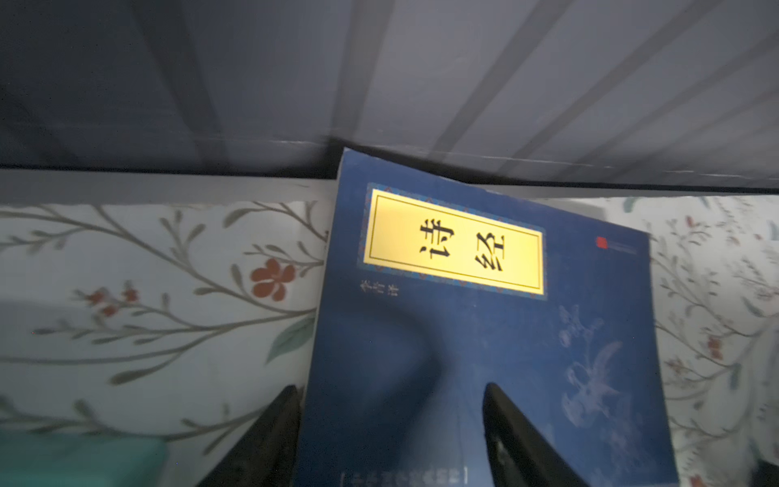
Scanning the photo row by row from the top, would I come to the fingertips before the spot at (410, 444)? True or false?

True

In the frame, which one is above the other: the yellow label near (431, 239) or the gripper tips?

The yellow label near (431, 239)

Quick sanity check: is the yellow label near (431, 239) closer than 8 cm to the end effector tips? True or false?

True

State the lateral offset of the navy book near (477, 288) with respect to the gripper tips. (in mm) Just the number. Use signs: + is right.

39

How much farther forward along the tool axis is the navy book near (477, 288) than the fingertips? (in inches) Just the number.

1.5

